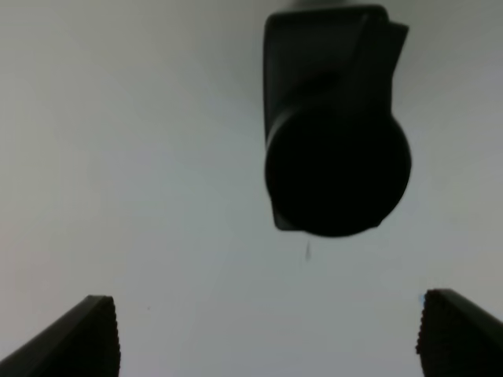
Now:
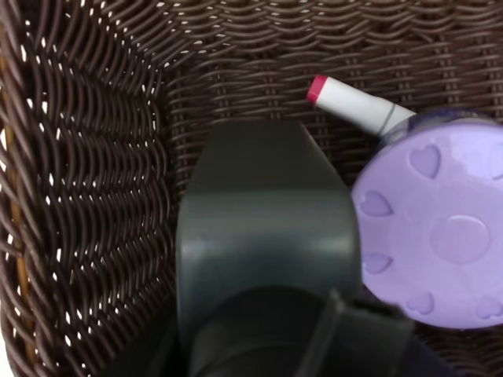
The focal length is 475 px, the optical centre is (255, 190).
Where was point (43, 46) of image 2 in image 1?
out of view
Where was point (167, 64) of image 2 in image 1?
out of view
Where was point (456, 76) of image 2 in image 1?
out of view
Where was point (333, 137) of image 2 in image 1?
out of view
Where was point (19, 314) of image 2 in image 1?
out of view
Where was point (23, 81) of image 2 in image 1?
out of view
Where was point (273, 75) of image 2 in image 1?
out of view
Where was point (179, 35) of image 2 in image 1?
out of view
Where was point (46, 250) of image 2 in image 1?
out of view
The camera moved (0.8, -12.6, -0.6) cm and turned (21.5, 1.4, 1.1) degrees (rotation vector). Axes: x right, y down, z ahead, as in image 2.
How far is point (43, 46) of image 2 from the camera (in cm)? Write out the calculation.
Match in image 1: out of view, so can't triangulate
Estimated depth ≈ 16.6 cm
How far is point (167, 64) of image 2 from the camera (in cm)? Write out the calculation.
Match in image 1: out of view, so can't triangulate
Estimated depth ≈ 24.0 cm
